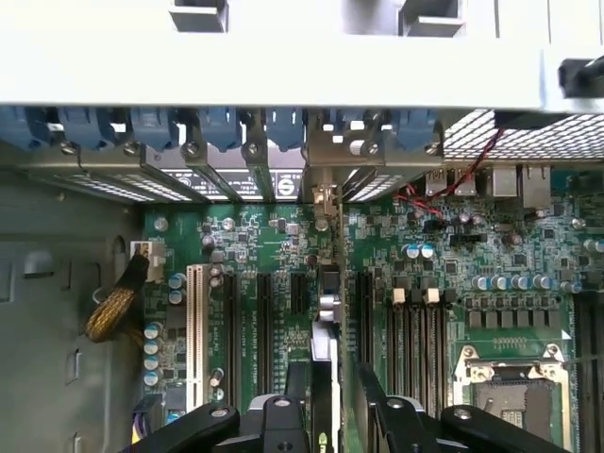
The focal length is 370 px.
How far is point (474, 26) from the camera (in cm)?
27.3
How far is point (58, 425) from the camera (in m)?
0.155
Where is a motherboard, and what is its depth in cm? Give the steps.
Position in the image: (460, 292)
Opposite edges: (145, 314), (580, 312)
Apparent size = sqrt((580 - 145)**2 + (314 - 312)**2) = 435 px
Physical size ~ 27.8 cm
Depth = focal length * physical size / apparent size = 370 * 27.8 / 435 = 23.6 cm
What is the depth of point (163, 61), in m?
0.082
